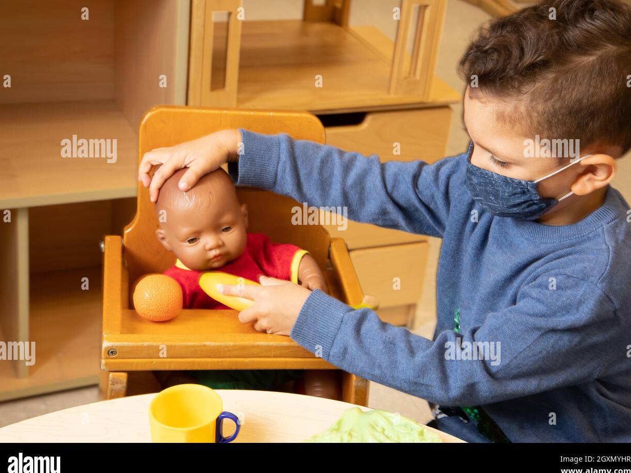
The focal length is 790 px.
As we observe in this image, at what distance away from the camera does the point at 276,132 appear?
132 centimetres

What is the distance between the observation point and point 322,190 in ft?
4.16

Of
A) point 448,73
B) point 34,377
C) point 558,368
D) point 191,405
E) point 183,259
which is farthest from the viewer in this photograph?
point 448,73

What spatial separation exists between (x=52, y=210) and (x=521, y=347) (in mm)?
1449

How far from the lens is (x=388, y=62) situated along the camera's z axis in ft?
6.74

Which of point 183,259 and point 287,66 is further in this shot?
point 287,66

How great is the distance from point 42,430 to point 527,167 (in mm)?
671

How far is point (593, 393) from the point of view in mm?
1098

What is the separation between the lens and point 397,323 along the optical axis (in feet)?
7.42

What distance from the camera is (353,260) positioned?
2.08m

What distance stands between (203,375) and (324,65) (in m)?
0.98

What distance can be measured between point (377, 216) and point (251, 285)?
26 cm

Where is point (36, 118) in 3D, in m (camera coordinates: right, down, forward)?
(-0.66, -0.28, 1.88)

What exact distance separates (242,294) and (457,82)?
2.46 meters

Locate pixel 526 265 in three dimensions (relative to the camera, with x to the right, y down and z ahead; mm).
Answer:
(293, 40, 1095)

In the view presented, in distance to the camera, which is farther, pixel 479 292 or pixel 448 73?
pixel 448 73

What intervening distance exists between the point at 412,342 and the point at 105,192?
0.88m

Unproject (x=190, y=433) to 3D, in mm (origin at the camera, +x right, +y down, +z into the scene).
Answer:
(-125, 196, 785)

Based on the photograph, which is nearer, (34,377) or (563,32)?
(563,32)

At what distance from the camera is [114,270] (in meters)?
1.21

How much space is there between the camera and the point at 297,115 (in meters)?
1.33

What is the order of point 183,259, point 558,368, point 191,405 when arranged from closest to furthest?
point 191,405
point 558,368
point 183,259

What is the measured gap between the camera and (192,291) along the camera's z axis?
1.29 m
